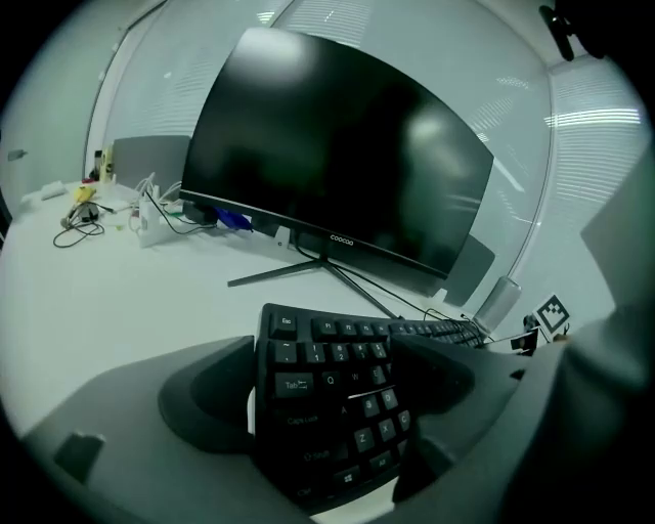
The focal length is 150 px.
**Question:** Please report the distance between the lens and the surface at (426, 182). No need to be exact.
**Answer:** 25 centimetres

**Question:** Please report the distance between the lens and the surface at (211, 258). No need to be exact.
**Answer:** 27 centimetres

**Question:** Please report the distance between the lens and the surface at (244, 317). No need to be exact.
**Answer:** 19 centimetres

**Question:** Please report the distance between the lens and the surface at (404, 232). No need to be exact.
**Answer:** 28 centimetres

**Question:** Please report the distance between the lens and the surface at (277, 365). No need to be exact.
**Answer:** 8 centimetres

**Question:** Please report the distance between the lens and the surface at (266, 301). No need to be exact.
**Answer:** 23 centimetres

